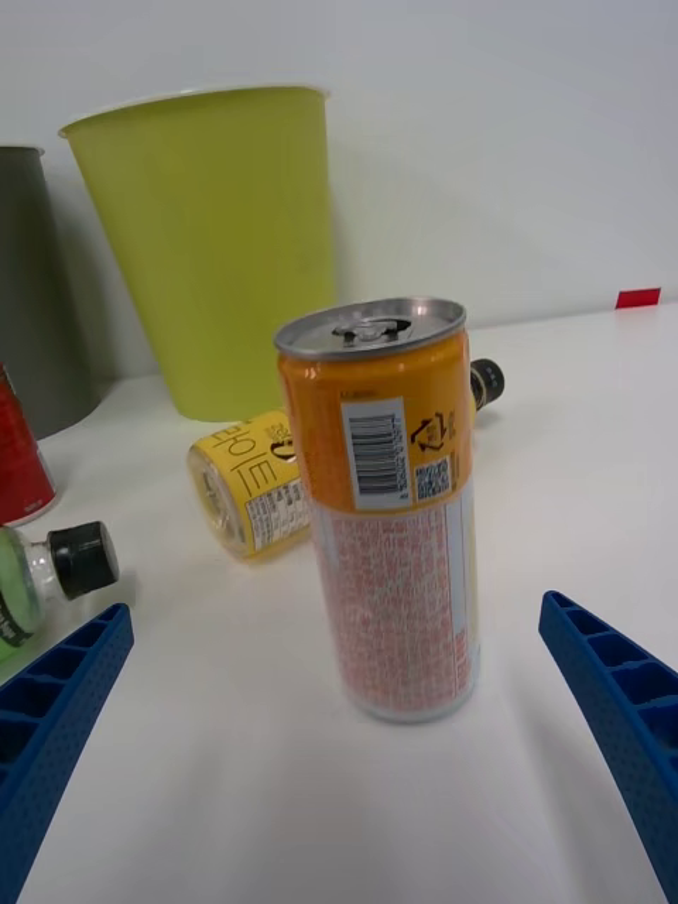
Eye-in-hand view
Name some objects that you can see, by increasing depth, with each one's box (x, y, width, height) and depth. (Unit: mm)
orange and white can: [275, 298, 204, 424]; 131 mm
green bottle: [0, 521, 119, 140]; 241 mm
yellow bottle: [188, 410, 121, 148]; 257 mm
yellow bottle: [470, 359, 34, 66]; 356 mm
yellow-green bin: [61, 86, 272, 335]; 375 mm
dark gray bin: [0, 147, 97, 291]; 471 mm

